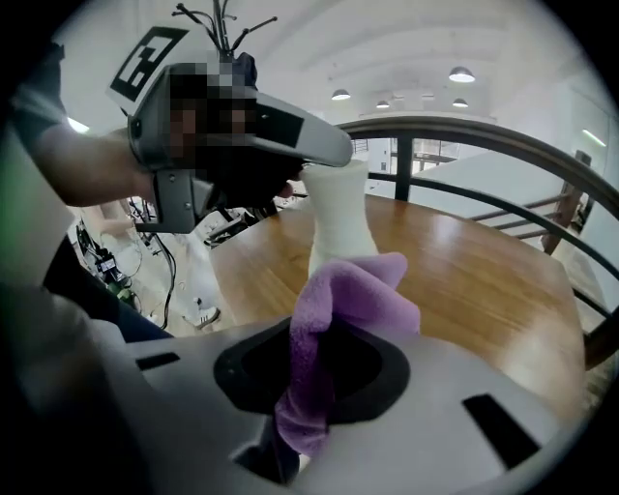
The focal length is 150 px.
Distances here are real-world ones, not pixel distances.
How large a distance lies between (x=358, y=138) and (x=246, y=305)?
70.2 cm

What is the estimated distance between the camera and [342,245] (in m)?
0.160

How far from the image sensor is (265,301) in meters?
0.262

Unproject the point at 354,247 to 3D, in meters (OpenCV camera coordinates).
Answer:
(0.048, 0.004, 0.161)

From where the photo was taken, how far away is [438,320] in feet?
0.531

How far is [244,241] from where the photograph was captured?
459mm

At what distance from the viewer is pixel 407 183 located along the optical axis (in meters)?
0.488

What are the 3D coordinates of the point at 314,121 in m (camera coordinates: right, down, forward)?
(0.001, -0.071, 0.070)

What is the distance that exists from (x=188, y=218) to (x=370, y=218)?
0.429 m

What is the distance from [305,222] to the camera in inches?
18.73

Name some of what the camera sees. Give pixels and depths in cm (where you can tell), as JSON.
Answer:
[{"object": "white flower pot", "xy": [338, 218]}, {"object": "wooden table", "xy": [484, 281]}, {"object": "purple cloth", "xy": [353, 289], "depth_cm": 9.7}]

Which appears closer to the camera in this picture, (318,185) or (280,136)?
(280,136)

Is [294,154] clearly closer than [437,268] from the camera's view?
Yes

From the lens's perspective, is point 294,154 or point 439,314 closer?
point 294,154

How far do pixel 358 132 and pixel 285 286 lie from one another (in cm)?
63.4

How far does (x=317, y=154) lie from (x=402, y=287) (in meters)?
0.247

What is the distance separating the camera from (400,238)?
322mm

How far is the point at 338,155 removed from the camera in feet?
0.288
